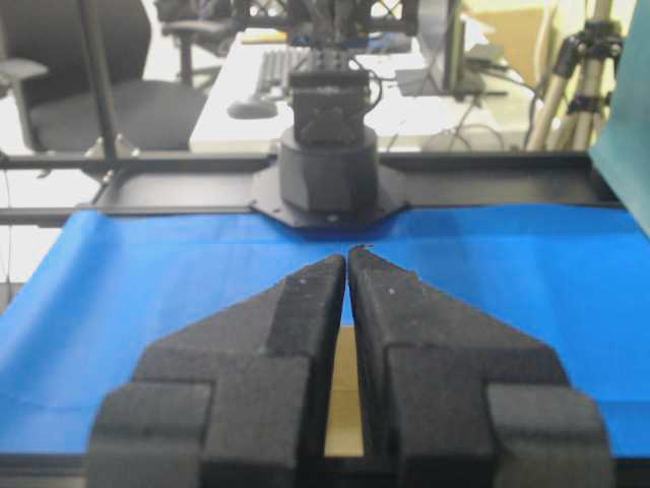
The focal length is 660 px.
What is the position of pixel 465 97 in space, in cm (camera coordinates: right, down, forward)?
(28.1, -30.3, 128.3)

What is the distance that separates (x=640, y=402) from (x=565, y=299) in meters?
0.13

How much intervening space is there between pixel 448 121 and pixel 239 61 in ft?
1.73

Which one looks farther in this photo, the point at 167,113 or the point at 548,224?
the point at 167,113

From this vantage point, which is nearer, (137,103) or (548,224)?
(548,224)

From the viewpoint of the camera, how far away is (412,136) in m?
1.10

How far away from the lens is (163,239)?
0.70 meters

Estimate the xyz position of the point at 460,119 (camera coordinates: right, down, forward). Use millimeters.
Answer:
(249, -238, 1176)

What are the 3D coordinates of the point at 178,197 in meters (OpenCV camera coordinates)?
(-0.170, -0.066, 0.785)

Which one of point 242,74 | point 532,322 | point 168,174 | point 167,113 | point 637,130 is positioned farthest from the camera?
point 167,113

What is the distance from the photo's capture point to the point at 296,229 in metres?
0.70

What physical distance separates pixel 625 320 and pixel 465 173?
0.31 metres

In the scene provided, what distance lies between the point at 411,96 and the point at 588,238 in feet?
2.21

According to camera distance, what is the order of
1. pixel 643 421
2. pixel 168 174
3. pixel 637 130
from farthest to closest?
1. pixel 168 174
2. pixel 637 130
3. pixel 643 421

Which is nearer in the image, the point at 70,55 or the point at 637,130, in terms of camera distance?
the point at 637,130

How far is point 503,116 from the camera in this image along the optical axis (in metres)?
1.22

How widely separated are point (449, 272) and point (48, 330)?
366 mm

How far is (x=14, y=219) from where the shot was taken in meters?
0.76

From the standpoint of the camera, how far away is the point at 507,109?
1248 millimetres

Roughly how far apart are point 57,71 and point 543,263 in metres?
1.40

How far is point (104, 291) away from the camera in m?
0.62

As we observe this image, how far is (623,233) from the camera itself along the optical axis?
68.6cm

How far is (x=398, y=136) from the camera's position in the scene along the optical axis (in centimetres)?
110.8
